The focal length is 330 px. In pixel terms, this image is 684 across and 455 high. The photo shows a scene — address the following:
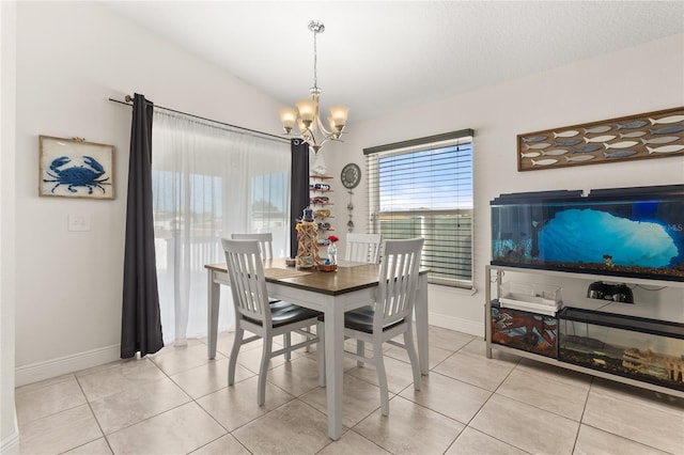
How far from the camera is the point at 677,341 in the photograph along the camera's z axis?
1.93 metres

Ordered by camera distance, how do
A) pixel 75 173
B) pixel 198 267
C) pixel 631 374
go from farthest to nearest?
1. pixel 198 267
2. pixel 75 173
3. pixel 631 374

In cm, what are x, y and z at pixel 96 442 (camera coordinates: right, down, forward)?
(-125, 109, 166)

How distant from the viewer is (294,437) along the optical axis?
1.70m

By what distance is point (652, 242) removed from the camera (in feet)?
6.59

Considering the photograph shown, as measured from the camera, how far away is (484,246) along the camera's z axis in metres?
3.15

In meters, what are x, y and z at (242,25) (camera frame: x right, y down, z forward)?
(-0.81, -1.63, 2.63)

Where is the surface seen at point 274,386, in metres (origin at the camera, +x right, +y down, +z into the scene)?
(-0.46, 1.09, 2.23)

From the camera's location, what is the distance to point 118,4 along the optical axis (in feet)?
8.36

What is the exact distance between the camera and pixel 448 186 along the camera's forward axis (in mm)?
3393

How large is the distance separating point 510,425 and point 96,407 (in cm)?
241

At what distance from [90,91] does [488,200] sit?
348cm

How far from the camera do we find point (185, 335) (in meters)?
2.99

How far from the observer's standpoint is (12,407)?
5.02 feet

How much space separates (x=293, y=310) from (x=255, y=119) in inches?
89.7

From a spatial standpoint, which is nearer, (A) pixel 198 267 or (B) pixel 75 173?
(B) pixel 75 173

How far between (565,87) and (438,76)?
1026 millimetres

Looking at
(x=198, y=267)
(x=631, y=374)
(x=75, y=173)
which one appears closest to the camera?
(x=631, y=374)

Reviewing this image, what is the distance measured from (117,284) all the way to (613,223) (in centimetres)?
370

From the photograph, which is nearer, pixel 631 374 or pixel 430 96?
pixel 631 374

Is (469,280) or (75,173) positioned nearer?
(75,173)

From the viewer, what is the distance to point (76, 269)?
8.20 ft

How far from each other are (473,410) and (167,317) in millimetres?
2582
